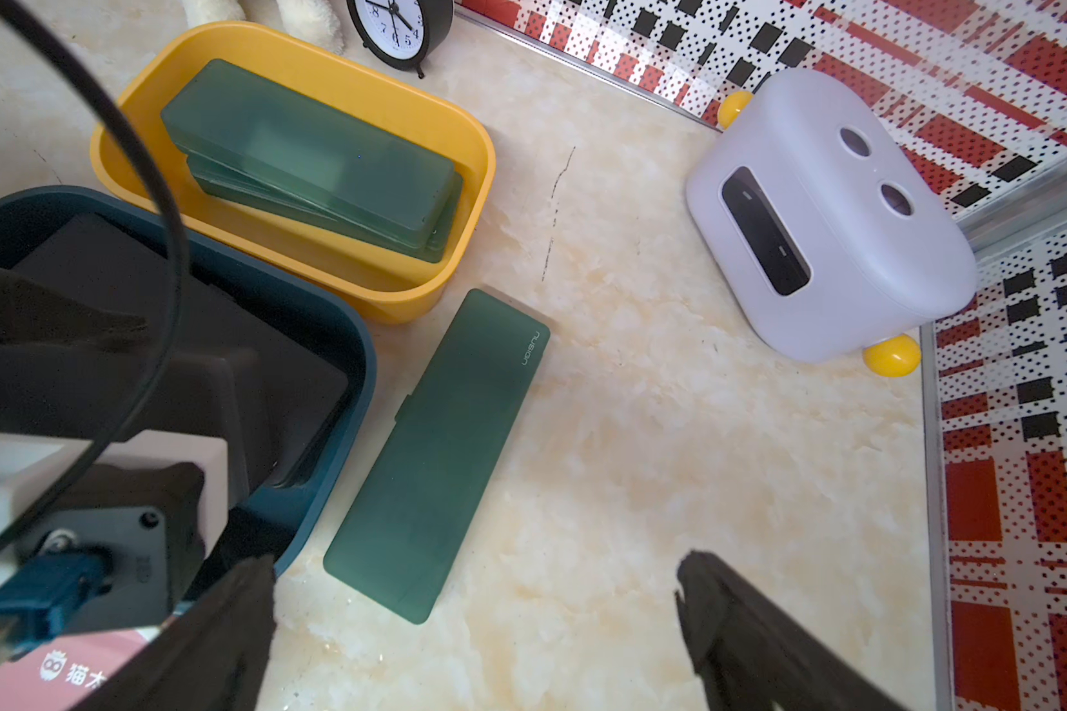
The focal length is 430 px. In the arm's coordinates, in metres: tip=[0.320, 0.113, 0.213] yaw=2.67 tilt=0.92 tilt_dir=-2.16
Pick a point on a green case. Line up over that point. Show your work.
Green case: at (393, 550)
Where the gripper would land: (428, 577)
Offset right in the picture ~ -0.022 m
Offset up in the picture ~ 0.014 m
Picture right, in the arm's axes = (cos(yaw), sin(yaw)) = (cos(2.67), sin(2.67)) = (-0.891, 0.454)
Picture up, in the arm's axes = (-sin(yaw), cos(yaw)) = (-0.454, -0.891)
Move = offset right * picture right + offset up * picture up = -0.022 * (-0.891, 0.454) + 0.014 * (-0.454, -0.891) = (0.013, -0.022) m
Target = tip + move = (0.320, 0.113) + (0.013, -0.022) = (0.333, 0.091) m
Length of the move = sqrt(0.013**2 + (-0.022)**2) = 0.026 m
Lined up already (within 0.02 m)? 0.026 >= 0.02, so no
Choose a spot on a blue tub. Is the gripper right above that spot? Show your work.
Blue tub: at (6, 230)
Where the gripper would land: (428, 577)
Offset right in the picture ~ -0.263 m
Offset up in the picture ~ 0.171 m
Picture right, in the arm's axes = (cos(yaw), sin(yaw)) = (cos(2.67), sin(2.67)) = (-0.891, 0.454)
Picture up, in the arm's axes = (-sin(yaw), cos(yaw)) = (-0.454, -0.891)
Move = offset right * picture right + offset up * picture up = -0.263 * (-0.891, 0.454) + 0.171 * (-0.454, -0.891) = (0.157, -0.272) m
Target = tip + move = (0.320, 0.113) + (0.157, -0.272) = (0.477, -0.159) m
Length of the move = sqrt(0.157**2 + (-0.272)**2) = 0.314 m
Lined up (within 0.02 m)? 0.314 >= 0.02, so no
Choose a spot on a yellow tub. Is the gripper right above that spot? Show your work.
Yellow tub: at (316, 251)
Where the gripper would land: (428, 577)
Offset right in the picture ~ -0.100 m
Offset up in the picture ~ 0.213 m
Picture right, in the arm's axes = (cos(yaw), sin(yaw)) = (cos(2.67), sin(2.67)) = (-0.891, 0.454)
Picture up, in the arm's axes = (-sin(yaw), cos(yaw)) = (-0.454, -0.891)
Move = offset right * picture right + offset up * picture up = -0.100 * (-0.891, 0.454) + 0.213 * (-0.454, -0.891) = (-0.008, -0.235) m
Target = tip + move = (0.320, 0.113) + (-0.008, -0.235) = (0.312, -0.122) m
Length of the move = sqrt((-0.008)**2 + (-0.235)**2) = 0.235 m
Lined up (within 0.02 m)? 0.235 >= 0.02, so no
